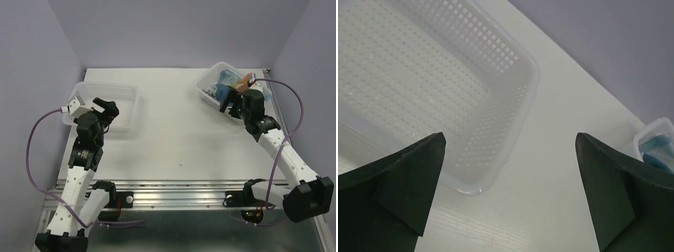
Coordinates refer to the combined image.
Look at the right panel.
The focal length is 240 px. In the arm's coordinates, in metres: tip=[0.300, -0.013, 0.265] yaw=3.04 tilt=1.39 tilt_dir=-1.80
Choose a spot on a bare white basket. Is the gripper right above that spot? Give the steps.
Bare white basket: pixel (524, 65)
Spot straight below the gripper: (409, 189)
Error right in the picture ≈ 0.131 m
Error up in the picture ≈ 0.211 m
Picture right, in the arm's axes = (cos(yaw), sin(yaw)) = (cos(3.04), sin(3.04)) = (-0.995, 0.101)
Picture up, in the arm's axes = (-sin(yaw), cos(yaw)) = (-0.101, -0.995)
Move = error right × picture right + error up × picture up = 0.131 × (-0.995, 0.101) + 0.211 × (-0.101, -0.995) = (-0.152, -0.197) m
Target = tip + move = (0.300, -0.013) + (-0.152, -0.197) = (0.148, -0.210) m
Length of the move = √((-0.152)² + (-0.197)²) = 0.249 m
Lined up (within 0.02 m)? 0.249 ≥ 0.02, so no
